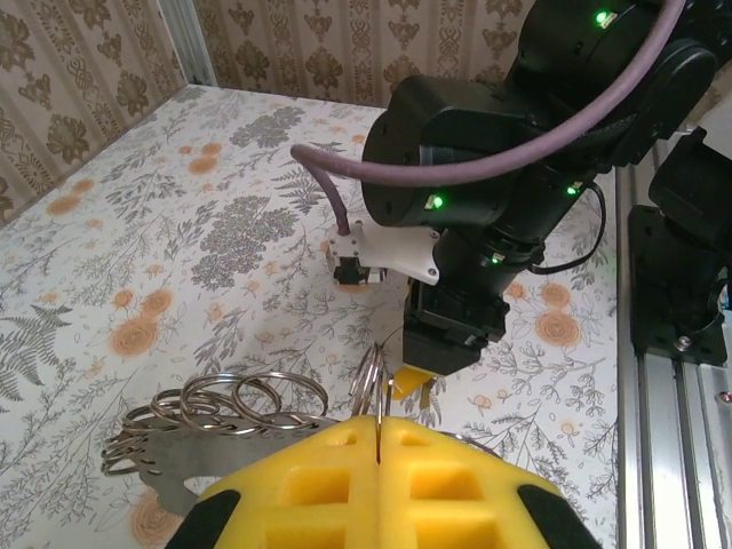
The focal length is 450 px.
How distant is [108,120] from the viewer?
698 mm

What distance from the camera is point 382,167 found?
175 mm

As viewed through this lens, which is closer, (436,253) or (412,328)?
(436,253)

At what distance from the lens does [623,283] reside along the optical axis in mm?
445

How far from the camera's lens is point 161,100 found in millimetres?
791

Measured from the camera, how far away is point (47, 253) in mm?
513

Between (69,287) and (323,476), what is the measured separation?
20.19 inches

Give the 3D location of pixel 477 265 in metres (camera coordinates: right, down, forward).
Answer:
(0.063, -0.005, 0.262)

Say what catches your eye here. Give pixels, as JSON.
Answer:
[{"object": "metal strip", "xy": [172, 476]}]

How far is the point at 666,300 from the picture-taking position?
1.356ft

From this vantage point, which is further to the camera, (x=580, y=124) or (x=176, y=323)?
(x=176, y=323)

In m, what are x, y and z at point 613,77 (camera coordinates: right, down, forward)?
(0.101, -0.082, 0.183)

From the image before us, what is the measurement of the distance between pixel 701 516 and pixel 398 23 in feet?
2.216

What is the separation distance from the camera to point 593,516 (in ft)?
1.007

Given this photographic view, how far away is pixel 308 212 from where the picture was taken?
0.540 metres

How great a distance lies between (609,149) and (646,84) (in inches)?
1.19

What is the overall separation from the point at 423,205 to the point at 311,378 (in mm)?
239

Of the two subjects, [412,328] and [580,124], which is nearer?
[580,124]
